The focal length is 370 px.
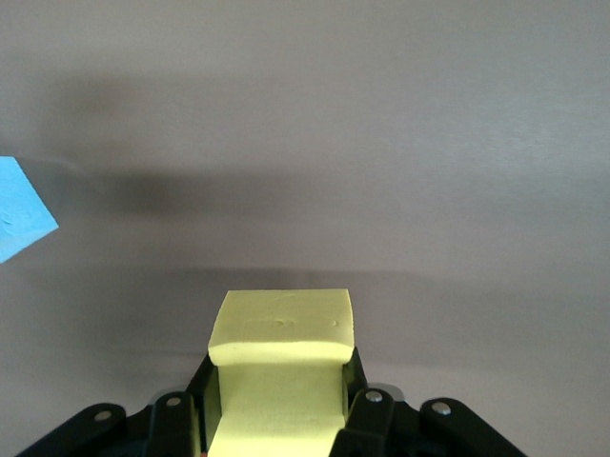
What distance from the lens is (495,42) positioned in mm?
222

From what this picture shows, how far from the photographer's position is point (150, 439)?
3.56 inches

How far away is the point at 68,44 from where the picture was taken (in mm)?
248

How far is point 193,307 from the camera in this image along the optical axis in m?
0.272

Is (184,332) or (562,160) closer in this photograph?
(562,160)

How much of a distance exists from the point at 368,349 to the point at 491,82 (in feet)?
0.638

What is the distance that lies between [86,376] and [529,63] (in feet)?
1.267

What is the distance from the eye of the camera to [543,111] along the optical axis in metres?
0.226

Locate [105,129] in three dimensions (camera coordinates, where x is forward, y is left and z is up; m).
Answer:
(0.255, 0.141, 0.070)

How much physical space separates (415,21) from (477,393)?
254 mm

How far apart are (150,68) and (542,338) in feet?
1.060

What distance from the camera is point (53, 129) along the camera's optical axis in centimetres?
25.9

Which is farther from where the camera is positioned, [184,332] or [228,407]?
[184,332]

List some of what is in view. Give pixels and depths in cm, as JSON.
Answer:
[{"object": "yellow block", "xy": [280, 329], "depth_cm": 14.8}]

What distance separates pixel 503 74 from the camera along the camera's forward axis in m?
0.225

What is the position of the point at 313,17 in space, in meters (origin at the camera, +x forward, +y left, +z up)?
(0.230, -0.004, 0.133)

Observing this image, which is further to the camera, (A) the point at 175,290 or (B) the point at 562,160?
(A) the point at 175,290

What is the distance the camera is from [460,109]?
9.07 inches
